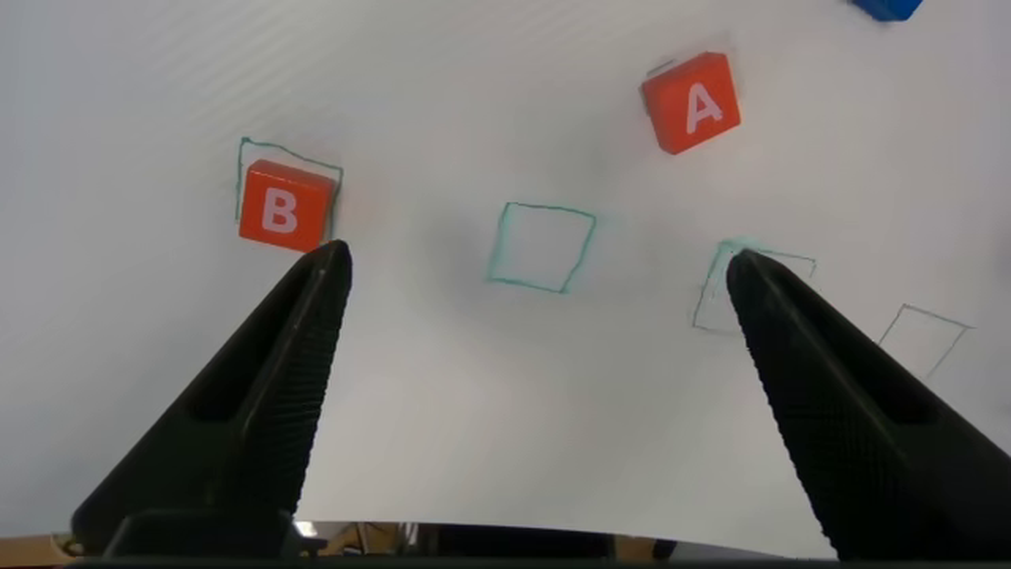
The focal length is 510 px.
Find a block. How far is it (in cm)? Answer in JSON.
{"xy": [689, 95], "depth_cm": 19.6}
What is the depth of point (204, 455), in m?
0.070
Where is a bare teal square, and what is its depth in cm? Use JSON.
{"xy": [514, 206], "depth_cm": 22.5}
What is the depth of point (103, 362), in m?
0.234
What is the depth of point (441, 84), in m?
0.199
